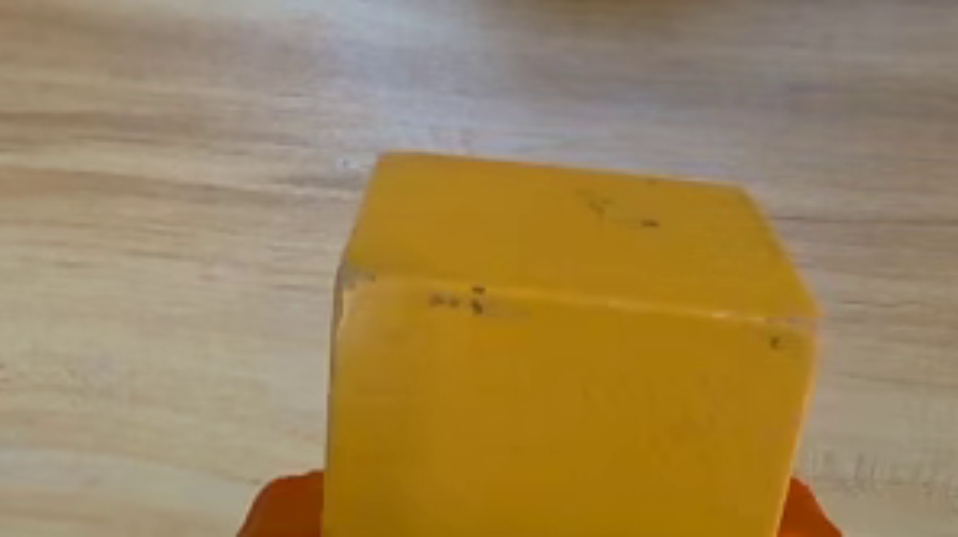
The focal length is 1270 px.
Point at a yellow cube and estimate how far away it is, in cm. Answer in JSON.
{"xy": [577, 354], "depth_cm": 11.3}
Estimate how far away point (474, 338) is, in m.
0.112
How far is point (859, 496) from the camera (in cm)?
26.0
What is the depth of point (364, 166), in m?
0.230
